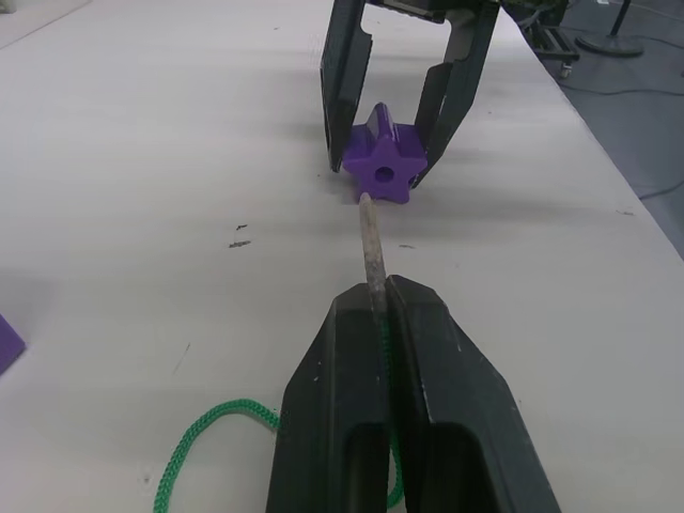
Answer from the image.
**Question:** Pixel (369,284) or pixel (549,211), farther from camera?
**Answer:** pixel (549,211)

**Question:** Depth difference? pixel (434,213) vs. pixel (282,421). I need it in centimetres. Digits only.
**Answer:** 10.9

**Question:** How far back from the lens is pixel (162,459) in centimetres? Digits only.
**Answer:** 10.1

